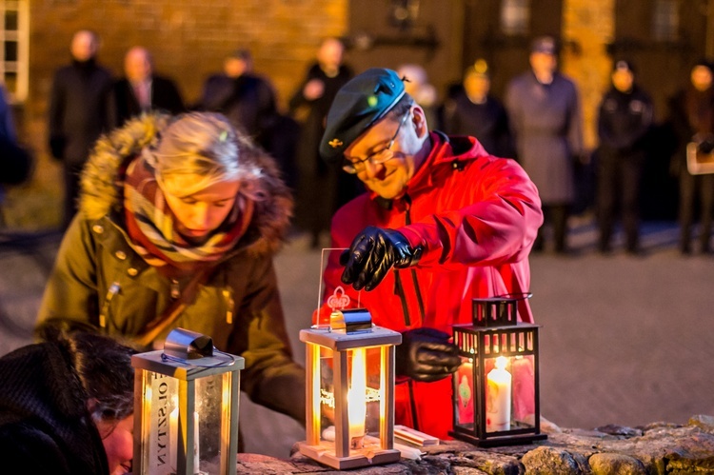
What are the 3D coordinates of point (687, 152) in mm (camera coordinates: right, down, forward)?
(3129, -801, 17457)

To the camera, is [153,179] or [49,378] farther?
[153,179]

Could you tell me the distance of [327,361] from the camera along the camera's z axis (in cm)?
457

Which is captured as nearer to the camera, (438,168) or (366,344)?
(366,344)

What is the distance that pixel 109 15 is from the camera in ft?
75.5

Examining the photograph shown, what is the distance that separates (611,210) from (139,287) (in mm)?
12653

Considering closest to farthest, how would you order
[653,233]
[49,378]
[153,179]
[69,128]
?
[49,378], [153,179], [69,128], [653,233]

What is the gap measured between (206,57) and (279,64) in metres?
0.92

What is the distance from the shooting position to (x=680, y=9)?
24.1m

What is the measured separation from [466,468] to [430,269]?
3.03ft

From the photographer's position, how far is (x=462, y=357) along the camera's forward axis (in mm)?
4970

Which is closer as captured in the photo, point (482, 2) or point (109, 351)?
point (109, 351)

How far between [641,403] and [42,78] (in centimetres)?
1496

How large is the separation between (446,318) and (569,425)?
11.3 feet

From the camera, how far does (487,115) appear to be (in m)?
16.8

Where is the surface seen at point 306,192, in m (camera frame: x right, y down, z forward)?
(-0.51, -0.45, 18.50)

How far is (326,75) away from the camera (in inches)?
677

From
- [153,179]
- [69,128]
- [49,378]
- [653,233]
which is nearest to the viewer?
[49,378]

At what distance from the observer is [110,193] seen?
18.3 ft

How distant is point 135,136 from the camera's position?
5628 mm

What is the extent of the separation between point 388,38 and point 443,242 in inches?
739

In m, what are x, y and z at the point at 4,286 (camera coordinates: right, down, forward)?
(-2.73, 0.38, 14.28)

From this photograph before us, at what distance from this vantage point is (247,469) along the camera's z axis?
457 centimetres
